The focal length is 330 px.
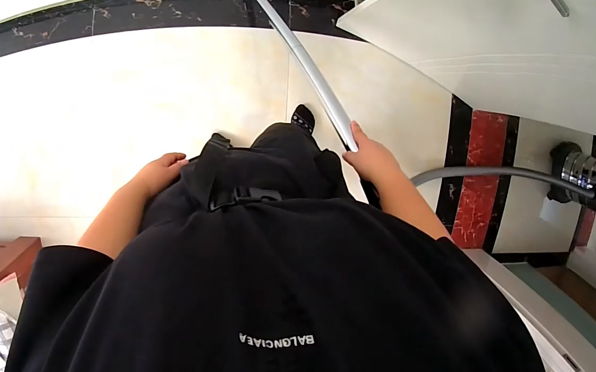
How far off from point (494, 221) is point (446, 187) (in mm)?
455

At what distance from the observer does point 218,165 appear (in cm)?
40.9

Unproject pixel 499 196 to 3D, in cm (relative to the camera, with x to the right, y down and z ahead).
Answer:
(117.3, 1.3, 161.4)

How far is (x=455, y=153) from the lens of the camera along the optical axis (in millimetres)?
1465

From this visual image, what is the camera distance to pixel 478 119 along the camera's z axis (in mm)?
1450

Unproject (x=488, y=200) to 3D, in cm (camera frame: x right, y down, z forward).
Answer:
(108.7, 3.5, 160.4)

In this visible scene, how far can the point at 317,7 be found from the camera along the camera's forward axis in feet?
3.802

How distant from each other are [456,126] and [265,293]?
4.927ft

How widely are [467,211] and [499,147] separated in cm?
39.2

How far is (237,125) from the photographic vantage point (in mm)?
1241

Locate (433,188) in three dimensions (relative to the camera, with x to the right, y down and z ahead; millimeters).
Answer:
(667, -7, 1495)

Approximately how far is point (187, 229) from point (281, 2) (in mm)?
1167

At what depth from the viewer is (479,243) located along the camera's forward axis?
1662mm

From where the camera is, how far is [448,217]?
156.5cm

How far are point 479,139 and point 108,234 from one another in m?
1.642

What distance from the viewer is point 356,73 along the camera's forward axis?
4.064 ft

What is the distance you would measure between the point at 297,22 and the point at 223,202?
1060mm

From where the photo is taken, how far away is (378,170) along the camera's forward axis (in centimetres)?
52.5
